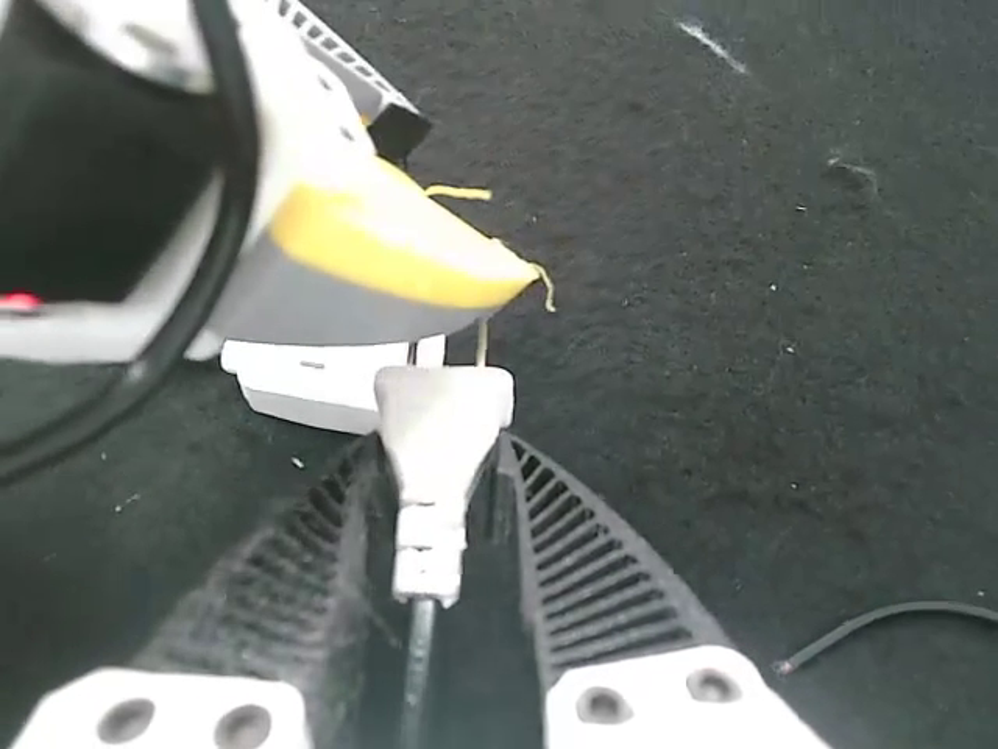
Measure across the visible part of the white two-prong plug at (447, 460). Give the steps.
Physical size ≈ 4.0 cm
Opposite edges: (443, 367), (454, 603)
Size in pixels = √((454 - 443)² + (603 - 367)²) = 236 px
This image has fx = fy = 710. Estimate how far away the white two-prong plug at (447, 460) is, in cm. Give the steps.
Distance from the camera = focal length · physical size / size in pixels = 710 · 4.0 / 236 = 12.0 cm
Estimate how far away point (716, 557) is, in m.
0.19
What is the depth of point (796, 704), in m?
0.18
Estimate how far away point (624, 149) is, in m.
0.25
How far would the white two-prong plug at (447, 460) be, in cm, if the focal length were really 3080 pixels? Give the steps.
Distance from the camera = focal length · physical size / size in pixels = 3080 · 4.0 / 236 = 52.2 cm
